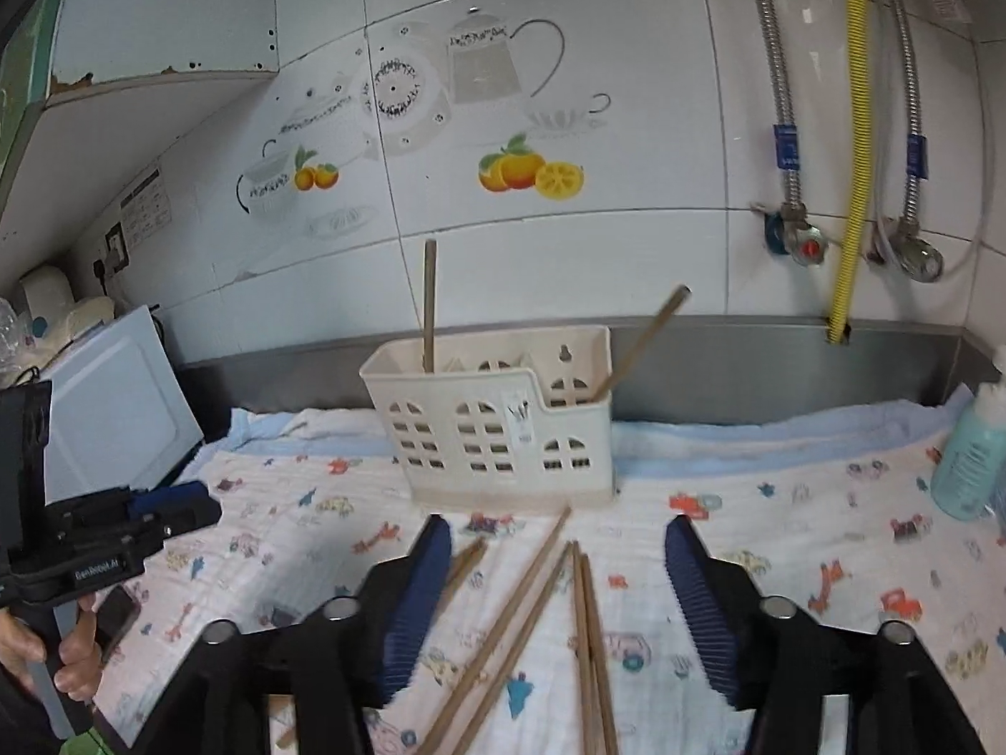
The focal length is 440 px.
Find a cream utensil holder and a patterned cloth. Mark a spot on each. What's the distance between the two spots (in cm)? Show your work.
Cream utensil holder: at (499, 427), depth ~ 32.8 cm
Patterned cloth: at (843, 570), depth ~ 26.9 cm
Offset across the image ~ 28.4 cm
Depth offset = 32.8 - 26.9 = 5.9 cm
Straight-line distance = sqrt(offset across the image**2 + depth offset**2) = sqrt(28.4**2 + 5.9**2) = 29.0 cm
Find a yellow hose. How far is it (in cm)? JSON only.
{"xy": [861, 140], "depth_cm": 25.8}
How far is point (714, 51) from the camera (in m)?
0.274
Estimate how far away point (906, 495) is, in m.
0.311
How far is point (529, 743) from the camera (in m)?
0.208
